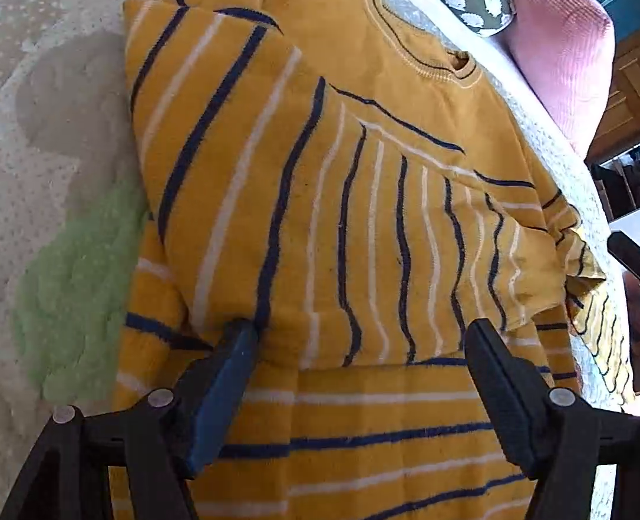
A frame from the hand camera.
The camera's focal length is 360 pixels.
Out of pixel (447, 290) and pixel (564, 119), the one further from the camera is pixel (564, 119).
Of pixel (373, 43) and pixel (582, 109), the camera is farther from pixel (582, 109).
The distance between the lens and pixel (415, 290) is 0.170 metres.
